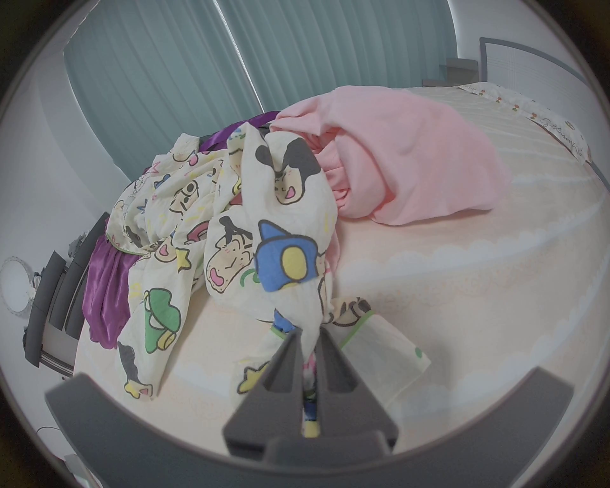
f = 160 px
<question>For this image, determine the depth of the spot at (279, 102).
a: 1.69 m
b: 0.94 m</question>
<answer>b</answer>
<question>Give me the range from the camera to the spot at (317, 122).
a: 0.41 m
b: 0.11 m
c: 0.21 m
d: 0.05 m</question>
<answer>b</answer>
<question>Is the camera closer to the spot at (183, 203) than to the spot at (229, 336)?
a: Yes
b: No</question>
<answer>b</answer>
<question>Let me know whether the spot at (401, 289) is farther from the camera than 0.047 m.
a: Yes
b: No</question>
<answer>a</answer>
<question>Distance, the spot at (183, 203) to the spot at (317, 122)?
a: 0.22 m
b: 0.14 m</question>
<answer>b</answer>
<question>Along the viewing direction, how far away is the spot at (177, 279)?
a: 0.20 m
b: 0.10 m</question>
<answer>b</answer>
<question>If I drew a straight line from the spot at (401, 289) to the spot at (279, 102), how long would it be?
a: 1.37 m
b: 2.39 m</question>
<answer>a</answer>
